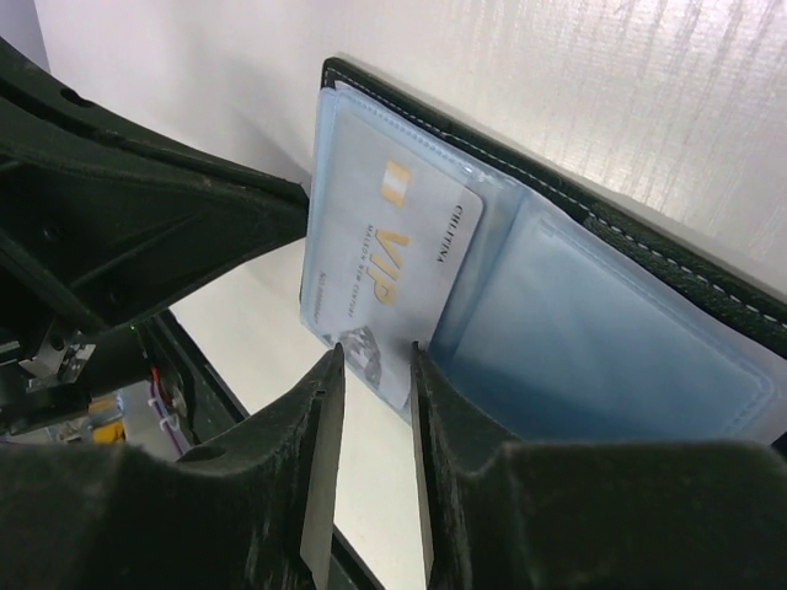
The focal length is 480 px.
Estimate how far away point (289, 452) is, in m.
0.076
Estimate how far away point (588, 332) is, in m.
0.103
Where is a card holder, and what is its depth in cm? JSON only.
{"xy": [572, 334], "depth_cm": 10.6}
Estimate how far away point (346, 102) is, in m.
0.140
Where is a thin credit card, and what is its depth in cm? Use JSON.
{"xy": [395, 232], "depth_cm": 13.7}
